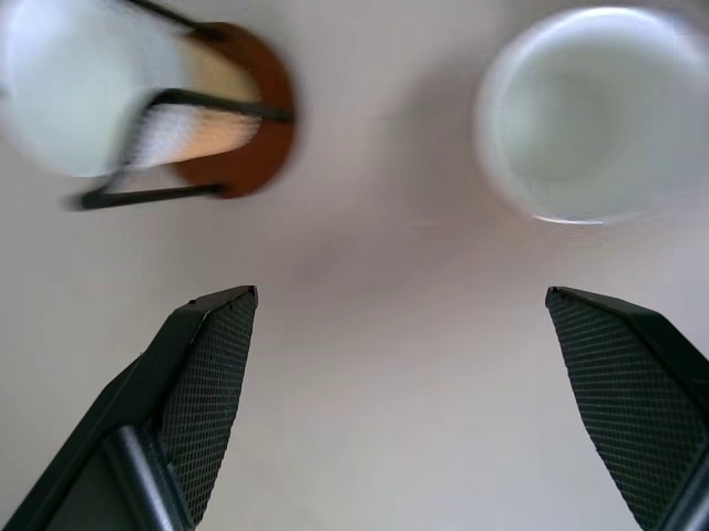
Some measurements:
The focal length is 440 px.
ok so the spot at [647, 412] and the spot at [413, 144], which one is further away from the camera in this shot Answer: the spot at [413, 144]
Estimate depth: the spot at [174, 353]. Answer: 3 inches
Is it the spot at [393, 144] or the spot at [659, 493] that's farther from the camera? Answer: the spot at [393, 144]
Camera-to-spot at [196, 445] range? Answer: 3 inches
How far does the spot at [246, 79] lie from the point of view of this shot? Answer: 10 inches
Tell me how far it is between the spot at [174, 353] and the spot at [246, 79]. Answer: 9 inches
